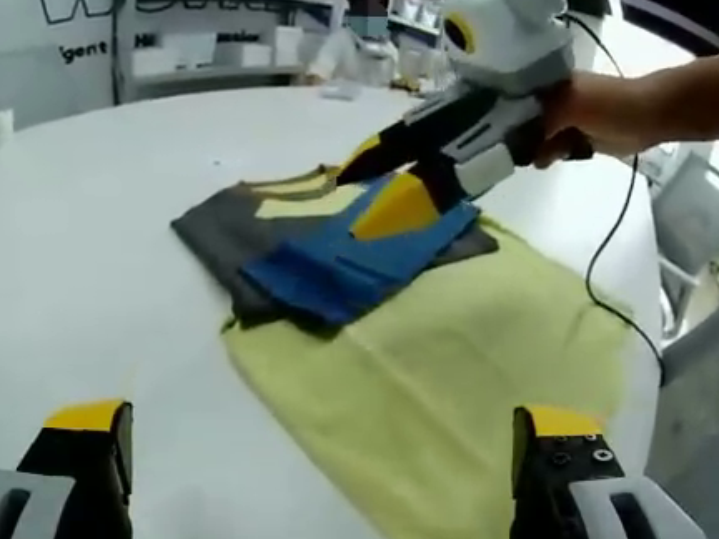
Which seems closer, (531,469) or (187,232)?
(531,469)

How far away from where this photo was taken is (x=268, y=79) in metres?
2.460

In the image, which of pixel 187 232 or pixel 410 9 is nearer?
pixel 187 232

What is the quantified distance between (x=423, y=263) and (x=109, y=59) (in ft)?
8.406

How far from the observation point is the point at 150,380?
179mm

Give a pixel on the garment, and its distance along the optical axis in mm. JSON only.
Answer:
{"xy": [343, 247], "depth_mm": 322}

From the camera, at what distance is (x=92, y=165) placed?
0.398m

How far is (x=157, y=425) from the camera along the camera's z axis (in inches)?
6.21

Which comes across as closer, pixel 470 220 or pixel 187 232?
pixel 187 232

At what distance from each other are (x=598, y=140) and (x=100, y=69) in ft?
8.723

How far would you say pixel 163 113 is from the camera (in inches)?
25.71

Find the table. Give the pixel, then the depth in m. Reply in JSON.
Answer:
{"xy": [27, 305], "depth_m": 0.186}

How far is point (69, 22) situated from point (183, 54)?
0.901 m

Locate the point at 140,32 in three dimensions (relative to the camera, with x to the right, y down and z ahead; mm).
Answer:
(-1455, -1638, 1670)

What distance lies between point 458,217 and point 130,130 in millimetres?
610

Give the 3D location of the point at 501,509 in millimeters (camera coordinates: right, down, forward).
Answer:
(84, 135, 154)

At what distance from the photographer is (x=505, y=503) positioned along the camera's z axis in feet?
0.514

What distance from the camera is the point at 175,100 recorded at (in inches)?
30.50

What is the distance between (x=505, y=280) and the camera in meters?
0.336
